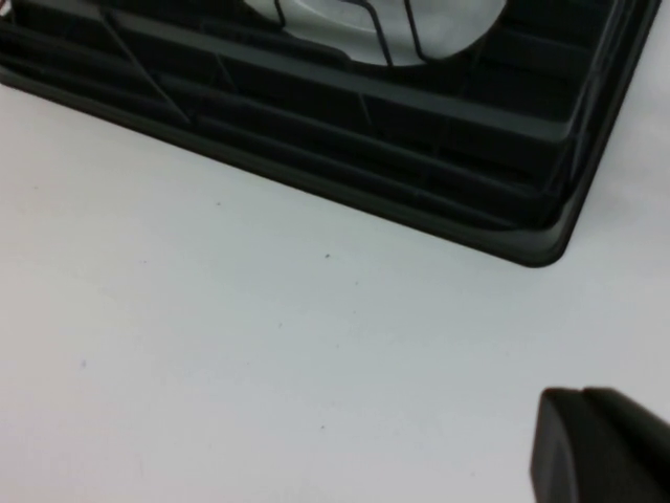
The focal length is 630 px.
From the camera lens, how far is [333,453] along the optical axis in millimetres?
344

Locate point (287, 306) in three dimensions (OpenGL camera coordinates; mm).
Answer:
(-23, -28, -372)

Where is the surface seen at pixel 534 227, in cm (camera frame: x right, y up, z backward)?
(10.6, 1.6, -32.2)

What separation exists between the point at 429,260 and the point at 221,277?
126mm

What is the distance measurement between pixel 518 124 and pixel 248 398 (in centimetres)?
21.5

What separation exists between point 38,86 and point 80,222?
105 mm

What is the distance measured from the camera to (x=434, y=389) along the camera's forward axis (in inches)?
13.43

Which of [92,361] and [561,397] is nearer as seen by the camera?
[561,397]

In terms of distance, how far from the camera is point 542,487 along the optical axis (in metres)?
0.112

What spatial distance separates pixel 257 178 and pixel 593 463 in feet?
1.085

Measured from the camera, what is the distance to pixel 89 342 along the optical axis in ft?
1.288

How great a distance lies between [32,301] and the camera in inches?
16.08

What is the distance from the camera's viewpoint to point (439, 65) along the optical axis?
37.7 cm

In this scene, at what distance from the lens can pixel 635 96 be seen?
362 millimetres

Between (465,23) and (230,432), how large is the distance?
257mm

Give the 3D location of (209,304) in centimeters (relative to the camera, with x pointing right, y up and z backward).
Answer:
(-7.1, -2.8, -38.2)

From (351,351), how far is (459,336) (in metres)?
0.060

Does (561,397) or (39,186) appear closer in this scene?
(561,397)

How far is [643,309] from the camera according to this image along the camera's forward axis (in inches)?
12.93

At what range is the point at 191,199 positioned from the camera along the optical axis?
403mm
